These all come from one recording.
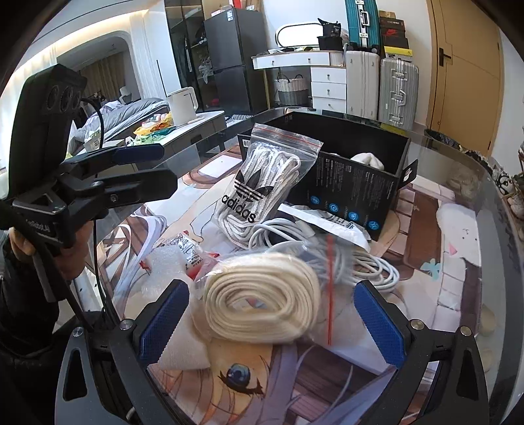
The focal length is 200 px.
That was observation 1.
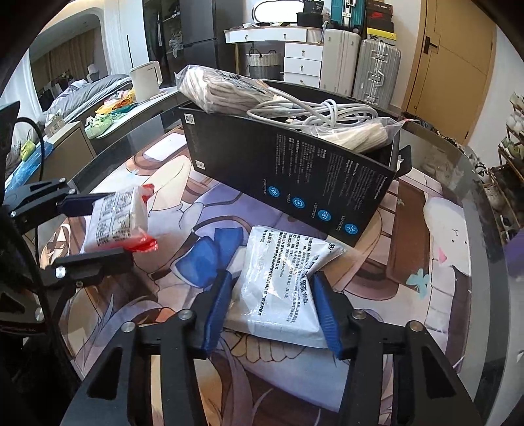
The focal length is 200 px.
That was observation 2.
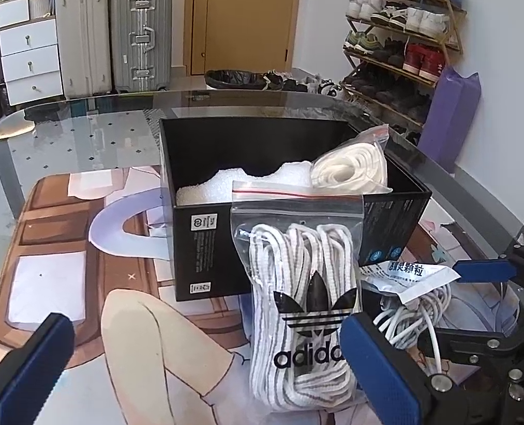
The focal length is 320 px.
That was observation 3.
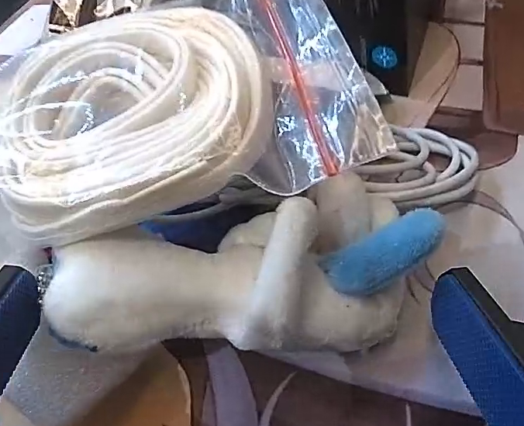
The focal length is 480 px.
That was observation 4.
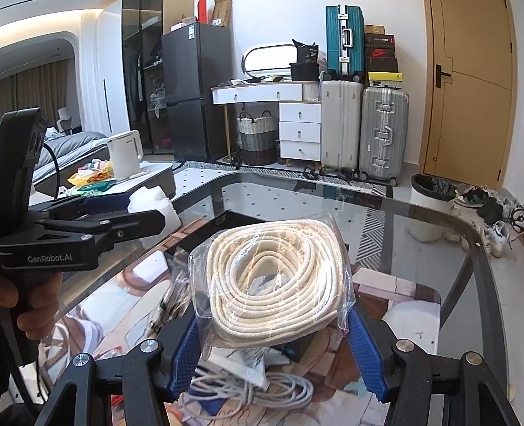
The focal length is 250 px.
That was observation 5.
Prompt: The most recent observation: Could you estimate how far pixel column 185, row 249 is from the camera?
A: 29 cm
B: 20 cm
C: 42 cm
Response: A

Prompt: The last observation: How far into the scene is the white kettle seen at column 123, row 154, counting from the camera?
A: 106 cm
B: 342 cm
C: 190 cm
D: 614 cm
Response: A

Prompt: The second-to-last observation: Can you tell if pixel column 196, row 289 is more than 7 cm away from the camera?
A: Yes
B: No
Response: A

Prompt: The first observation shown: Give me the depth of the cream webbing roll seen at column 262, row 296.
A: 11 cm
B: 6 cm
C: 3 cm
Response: A

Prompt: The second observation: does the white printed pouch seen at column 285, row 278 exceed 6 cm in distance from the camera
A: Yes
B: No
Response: A

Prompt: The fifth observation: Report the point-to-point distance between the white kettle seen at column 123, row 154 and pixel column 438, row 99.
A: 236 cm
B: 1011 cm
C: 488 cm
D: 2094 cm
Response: A

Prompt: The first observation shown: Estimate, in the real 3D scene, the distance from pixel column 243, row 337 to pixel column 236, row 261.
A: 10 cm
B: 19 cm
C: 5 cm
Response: C

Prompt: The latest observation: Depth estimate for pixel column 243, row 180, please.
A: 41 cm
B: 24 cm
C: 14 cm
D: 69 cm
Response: D

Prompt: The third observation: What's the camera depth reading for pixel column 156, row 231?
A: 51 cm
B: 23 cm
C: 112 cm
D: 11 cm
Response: B

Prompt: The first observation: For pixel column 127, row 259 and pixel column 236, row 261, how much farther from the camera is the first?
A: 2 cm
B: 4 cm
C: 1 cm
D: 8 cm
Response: D

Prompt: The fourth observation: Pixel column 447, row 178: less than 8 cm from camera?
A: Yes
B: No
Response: B

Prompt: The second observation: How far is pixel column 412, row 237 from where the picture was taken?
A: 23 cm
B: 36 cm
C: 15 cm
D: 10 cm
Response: C

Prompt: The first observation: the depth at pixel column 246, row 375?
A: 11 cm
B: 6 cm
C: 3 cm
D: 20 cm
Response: A

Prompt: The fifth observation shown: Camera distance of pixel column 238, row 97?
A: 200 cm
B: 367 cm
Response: A

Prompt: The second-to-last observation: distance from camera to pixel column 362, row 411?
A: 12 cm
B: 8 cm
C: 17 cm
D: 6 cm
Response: A

